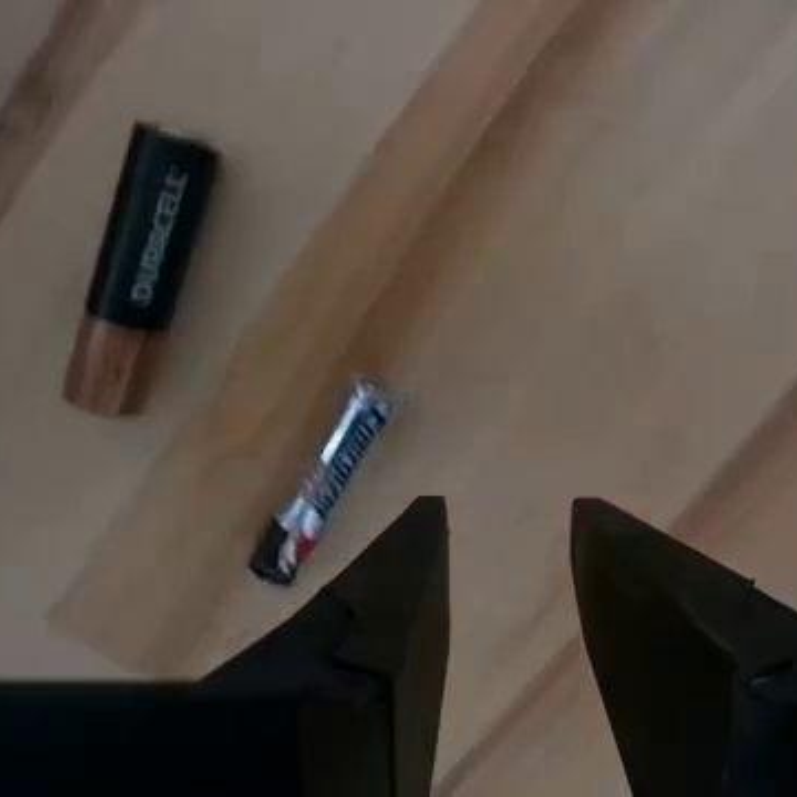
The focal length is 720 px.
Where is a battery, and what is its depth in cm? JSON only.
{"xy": [169, 162], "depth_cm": 11.2}
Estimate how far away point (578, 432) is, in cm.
14.3
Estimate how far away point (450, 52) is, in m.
0.122
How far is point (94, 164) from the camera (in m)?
0.122
